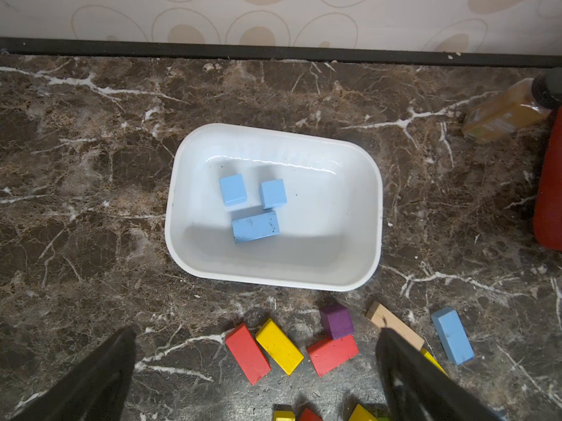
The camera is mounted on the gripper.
**Distance from the end of the fingers to the glossy white tub at x=331, y=221, please. I need it in mm. Answer in a sentence.**
The glossy white tub at x=331, y=221 is 269 millimeters away.

